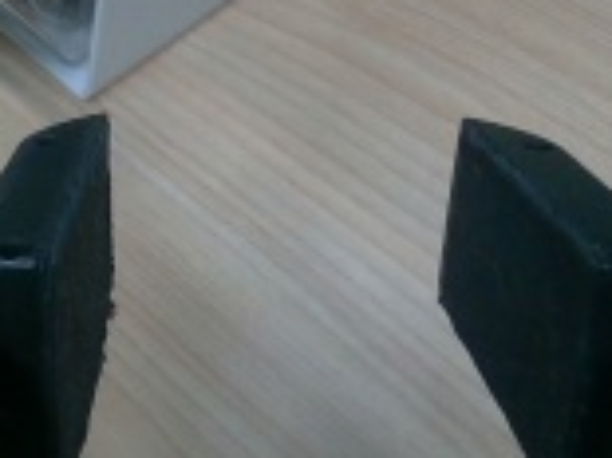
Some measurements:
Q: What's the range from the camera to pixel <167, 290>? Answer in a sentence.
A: The estimated depth of pixel <167, 290> from the camera is 19 centimetres.
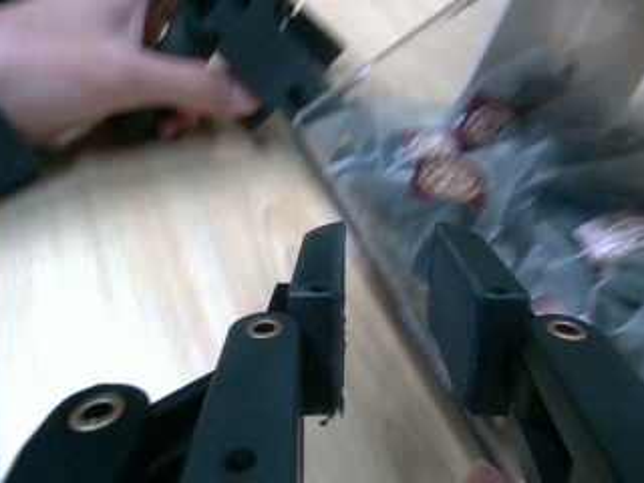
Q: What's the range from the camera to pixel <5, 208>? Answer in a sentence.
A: The estimated depth of pixel <5, 208> from the camera is 23 centimetres.
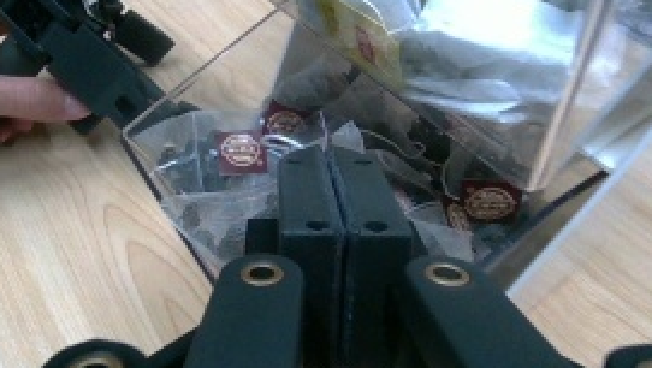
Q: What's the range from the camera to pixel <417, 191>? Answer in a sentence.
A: The estimated depth of pixel <417, 191> from the camera is 19 centimetres.
